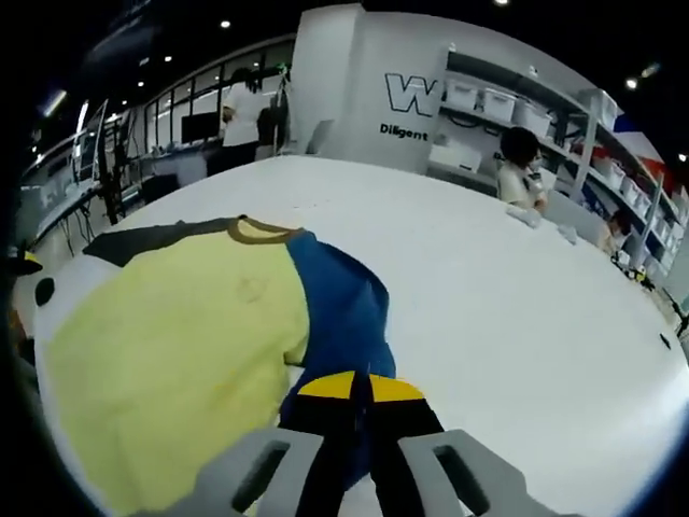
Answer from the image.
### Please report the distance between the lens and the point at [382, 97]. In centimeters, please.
It's about 192.7 cm away.

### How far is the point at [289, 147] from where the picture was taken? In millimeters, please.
Roughly 2163 mm.

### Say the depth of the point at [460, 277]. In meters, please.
Around 0.294 m.

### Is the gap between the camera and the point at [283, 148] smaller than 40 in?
No.

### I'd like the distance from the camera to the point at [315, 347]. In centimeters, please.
The depth is 17.2 cm.

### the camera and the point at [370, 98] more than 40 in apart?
Yes.

